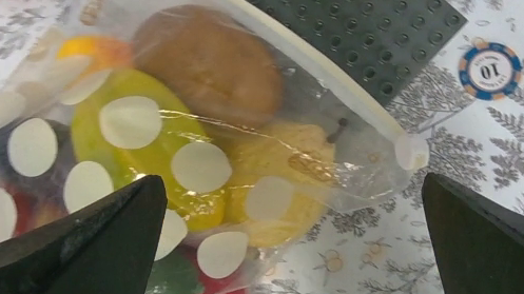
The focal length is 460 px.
[INFO] gripper advance needed to reach the bag at pixel (171, 87): 3.1in
[INFO] fingers to the yellow fruit at pixel (286, 153) forward along the gripper's axis: 2.2in
[INFO] the bag at pixel (171, 87) side relative to gripper (left/right): left
